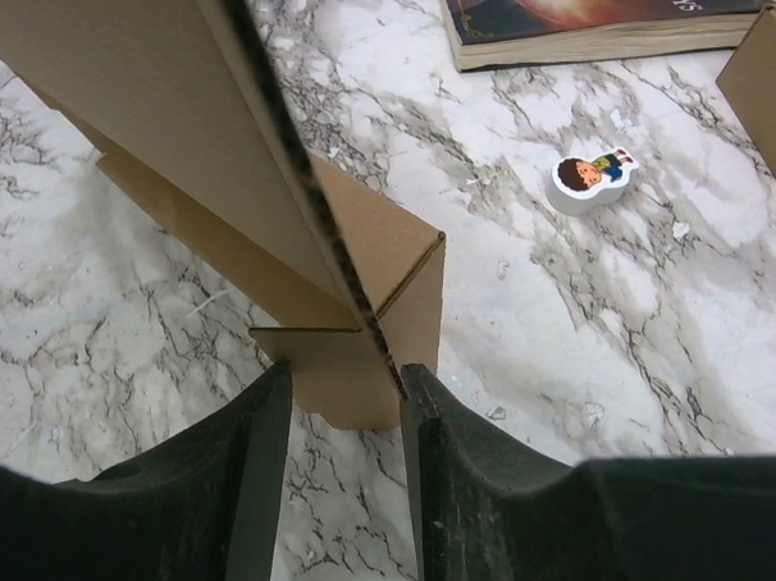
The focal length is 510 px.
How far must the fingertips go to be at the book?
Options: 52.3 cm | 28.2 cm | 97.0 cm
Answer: 28.2 cm
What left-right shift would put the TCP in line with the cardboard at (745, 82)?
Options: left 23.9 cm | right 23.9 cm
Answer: right 23.9 cm
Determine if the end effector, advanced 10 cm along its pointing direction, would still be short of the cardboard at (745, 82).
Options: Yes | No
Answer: Yes
